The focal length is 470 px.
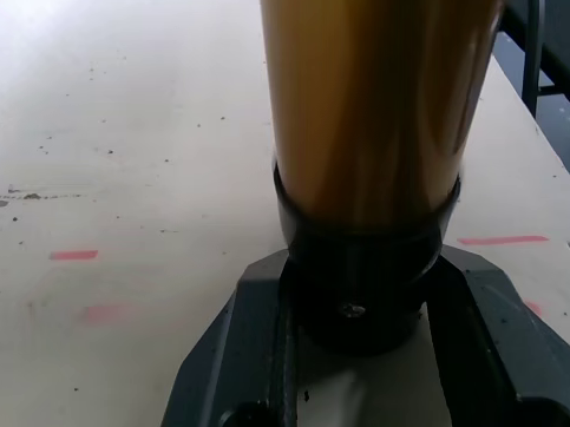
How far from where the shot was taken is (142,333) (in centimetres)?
10.0

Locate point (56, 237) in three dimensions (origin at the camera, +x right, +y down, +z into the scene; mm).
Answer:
(-58, 6, 121)

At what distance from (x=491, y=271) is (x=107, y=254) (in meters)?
0.088

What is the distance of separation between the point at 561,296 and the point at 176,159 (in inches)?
4.26

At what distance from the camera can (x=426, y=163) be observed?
0.194ft

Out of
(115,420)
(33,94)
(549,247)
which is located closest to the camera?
(115,420)

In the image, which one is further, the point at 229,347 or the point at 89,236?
the point at 89,236

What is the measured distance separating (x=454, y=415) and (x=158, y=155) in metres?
0.107

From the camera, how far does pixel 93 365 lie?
0.096m

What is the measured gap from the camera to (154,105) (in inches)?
6.34

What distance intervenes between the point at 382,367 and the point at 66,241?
0.083 meters

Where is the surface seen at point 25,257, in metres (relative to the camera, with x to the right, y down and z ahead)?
(-0.063, 0.011, 0.117)

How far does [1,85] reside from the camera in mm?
172

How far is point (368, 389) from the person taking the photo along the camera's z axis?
0.090 metres

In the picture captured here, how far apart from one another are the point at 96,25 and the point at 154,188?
0.111 meters

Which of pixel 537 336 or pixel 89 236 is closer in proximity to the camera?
pixel 537 336

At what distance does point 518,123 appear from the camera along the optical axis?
5.89 inches

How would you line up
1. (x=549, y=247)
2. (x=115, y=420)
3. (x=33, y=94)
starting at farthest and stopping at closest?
1. (x=33, y=94)
2. (x=549, y=247)
3. (x=115, y=420)

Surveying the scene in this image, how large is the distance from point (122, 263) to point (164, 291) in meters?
0.015

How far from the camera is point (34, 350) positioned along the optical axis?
0.099 meters

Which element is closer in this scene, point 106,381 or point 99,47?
point 106,381

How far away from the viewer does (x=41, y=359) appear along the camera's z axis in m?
0.098

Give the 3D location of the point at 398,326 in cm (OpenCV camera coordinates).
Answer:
(2.2, 2.2, 8.9)
